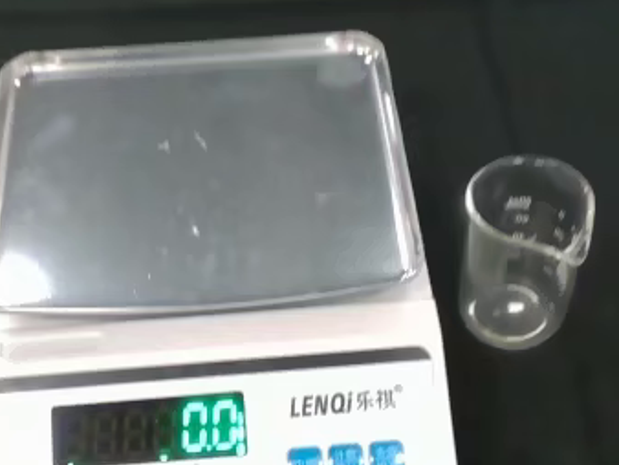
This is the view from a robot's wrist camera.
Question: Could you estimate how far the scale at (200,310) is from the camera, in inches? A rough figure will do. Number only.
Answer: 18

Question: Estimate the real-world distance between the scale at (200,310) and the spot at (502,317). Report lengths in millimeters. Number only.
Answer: 139

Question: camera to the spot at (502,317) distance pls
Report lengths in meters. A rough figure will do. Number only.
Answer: 0.50

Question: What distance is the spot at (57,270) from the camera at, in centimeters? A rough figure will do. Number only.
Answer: 46

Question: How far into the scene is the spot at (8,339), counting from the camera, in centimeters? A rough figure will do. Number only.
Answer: 45

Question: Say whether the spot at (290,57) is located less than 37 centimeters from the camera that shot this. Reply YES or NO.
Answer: NO

